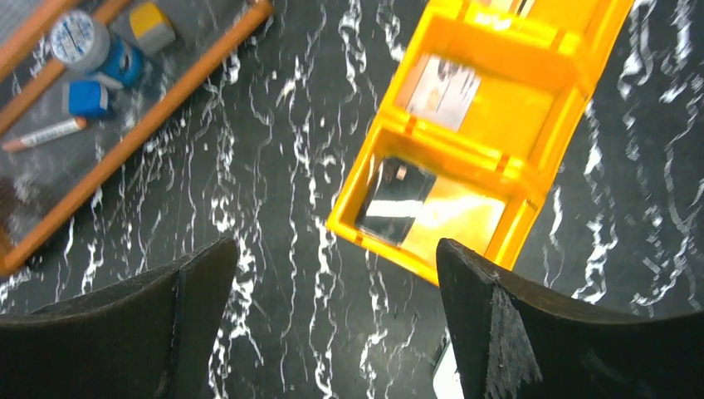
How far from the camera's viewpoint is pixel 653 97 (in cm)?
36.9

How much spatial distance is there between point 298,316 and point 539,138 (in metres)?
0.33

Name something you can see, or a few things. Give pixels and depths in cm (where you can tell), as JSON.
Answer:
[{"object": "tape roll", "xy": [80, 36], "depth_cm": 40.5}, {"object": "orange bin", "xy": [415, 250]}]

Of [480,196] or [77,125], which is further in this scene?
[77,125]

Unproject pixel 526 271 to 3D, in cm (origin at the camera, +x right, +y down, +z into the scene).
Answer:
(18.2, 7.1, 37.4)

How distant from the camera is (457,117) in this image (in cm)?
39.9

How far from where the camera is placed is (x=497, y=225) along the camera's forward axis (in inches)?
14.92

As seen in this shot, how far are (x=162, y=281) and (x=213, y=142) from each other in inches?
15.57

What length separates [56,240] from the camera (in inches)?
19.11

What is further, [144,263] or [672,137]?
[144,263]

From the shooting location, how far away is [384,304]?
39.8cm

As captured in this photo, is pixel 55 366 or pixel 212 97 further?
pixel 212 97

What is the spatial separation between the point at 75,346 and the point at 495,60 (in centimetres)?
40.4

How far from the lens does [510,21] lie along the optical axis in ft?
1.05

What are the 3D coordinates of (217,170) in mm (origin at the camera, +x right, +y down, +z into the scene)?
(-169, -41, 451)

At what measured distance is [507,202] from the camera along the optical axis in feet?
1.24

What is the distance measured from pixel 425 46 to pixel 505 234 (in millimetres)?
203

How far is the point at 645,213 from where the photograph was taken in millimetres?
360
